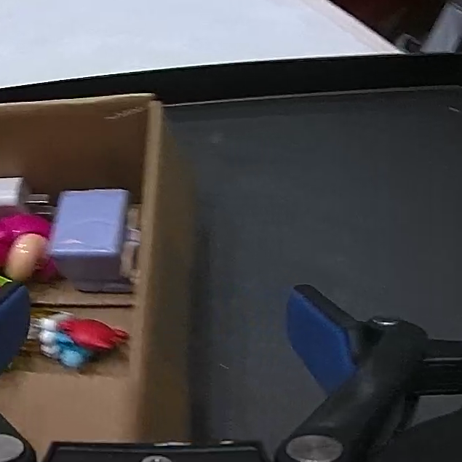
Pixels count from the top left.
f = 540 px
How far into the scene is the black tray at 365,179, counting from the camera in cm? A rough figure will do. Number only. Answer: 32
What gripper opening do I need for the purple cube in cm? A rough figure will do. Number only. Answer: 4
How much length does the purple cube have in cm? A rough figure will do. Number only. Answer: 6
